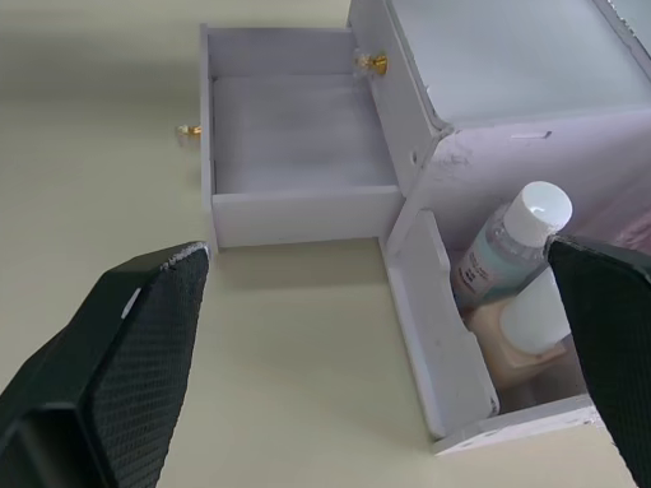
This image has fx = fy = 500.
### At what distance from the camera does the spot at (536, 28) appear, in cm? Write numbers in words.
Twenty-seven centimetres

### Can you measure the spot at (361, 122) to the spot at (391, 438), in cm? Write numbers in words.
Twenty-one centimetres

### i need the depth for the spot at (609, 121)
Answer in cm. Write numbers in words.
Twenty-three centimetres

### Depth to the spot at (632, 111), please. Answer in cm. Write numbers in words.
Twenty-three centimetres

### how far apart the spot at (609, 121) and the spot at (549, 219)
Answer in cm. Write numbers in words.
Seven centimetres

